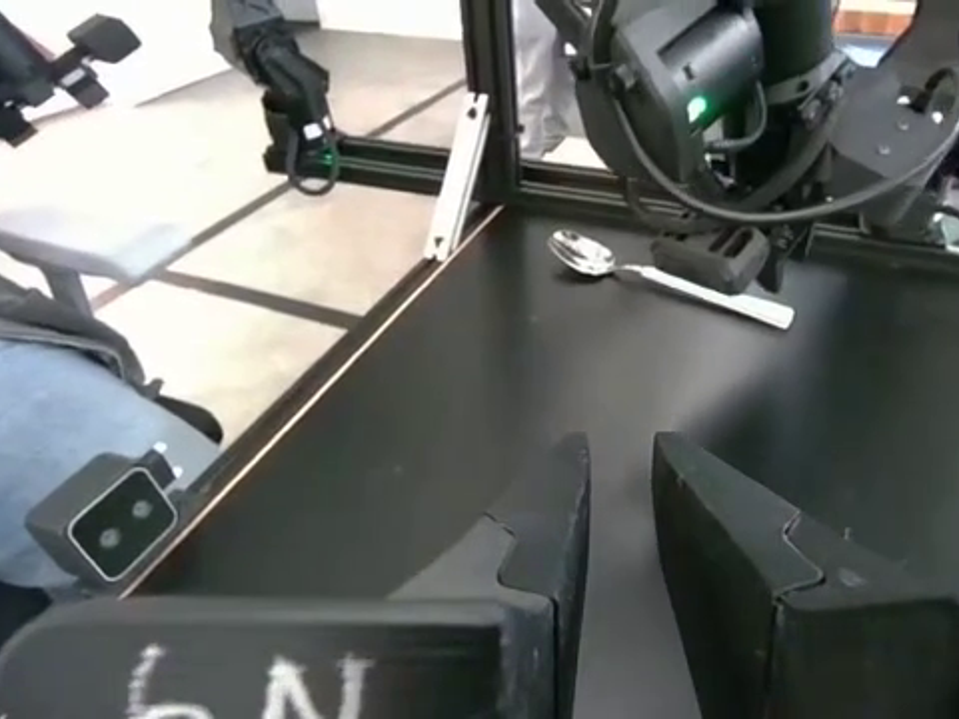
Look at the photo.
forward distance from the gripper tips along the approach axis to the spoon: 433 millimeters
